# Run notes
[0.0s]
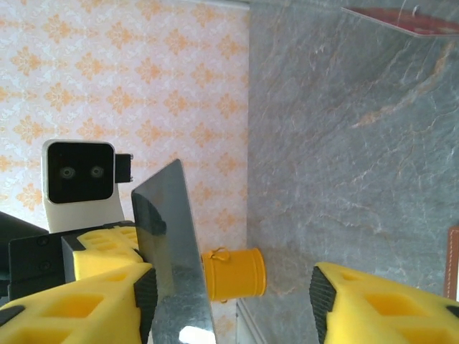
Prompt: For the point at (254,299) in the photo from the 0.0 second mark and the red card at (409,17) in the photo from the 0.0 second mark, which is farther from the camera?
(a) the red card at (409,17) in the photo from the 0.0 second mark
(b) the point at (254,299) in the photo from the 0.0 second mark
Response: b

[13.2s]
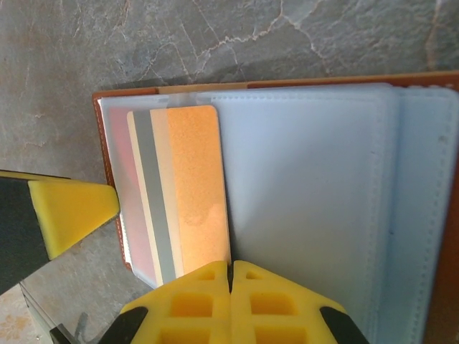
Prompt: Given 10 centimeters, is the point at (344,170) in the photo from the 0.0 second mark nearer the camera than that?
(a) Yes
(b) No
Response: b

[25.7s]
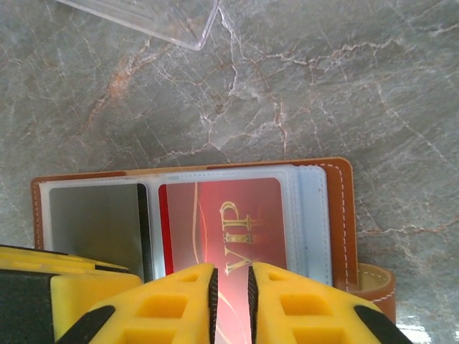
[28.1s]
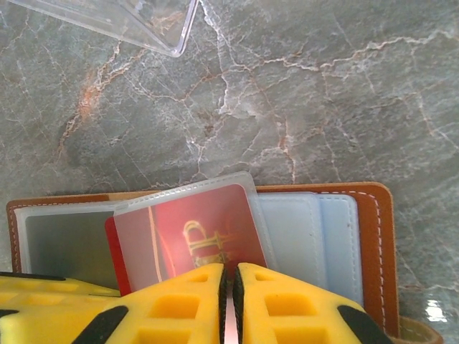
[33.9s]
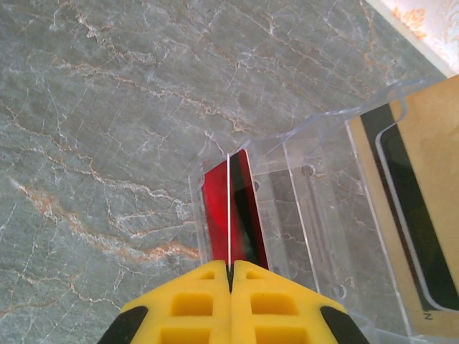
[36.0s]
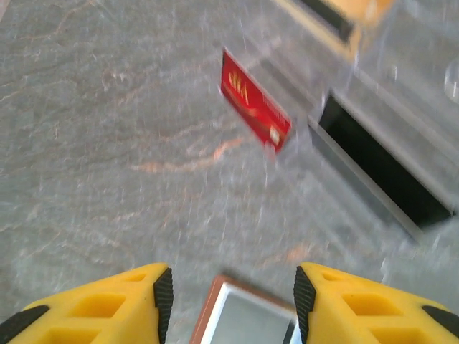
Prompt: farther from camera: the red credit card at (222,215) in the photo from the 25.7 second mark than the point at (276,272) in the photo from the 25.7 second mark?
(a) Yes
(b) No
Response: a

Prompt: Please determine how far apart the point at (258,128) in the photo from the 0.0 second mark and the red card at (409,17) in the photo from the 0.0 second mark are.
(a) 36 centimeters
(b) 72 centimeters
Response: a

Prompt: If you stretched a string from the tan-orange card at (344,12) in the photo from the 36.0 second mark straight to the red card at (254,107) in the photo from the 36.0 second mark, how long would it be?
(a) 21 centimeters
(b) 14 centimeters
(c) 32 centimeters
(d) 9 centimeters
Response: d

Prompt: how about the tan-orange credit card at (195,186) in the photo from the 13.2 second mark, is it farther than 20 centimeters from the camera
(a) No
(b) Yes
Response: a

